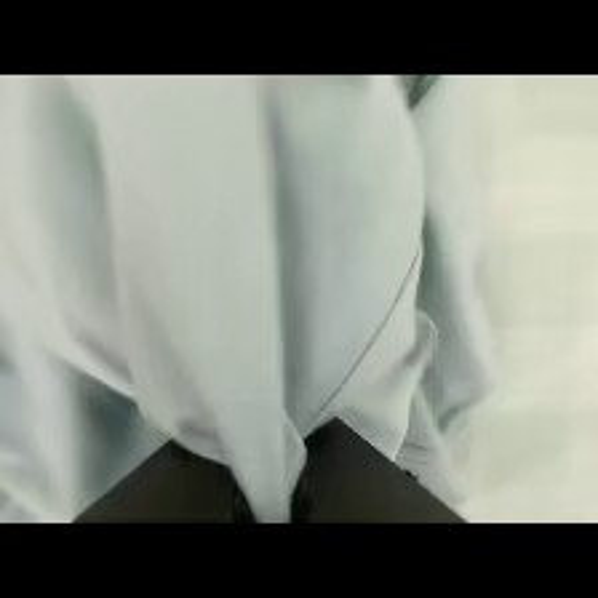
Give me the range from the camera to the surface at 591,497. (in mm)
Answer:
308
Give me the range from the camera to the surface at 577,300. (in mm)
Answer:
286
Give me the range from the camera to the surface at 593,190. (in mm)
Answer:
276
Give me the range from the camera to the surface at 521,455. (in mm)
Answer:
299
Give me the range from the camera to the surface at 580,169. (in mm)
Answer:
274
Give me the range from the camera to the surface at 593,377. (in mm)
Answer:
295
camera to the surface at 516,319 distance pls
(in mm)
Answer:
283
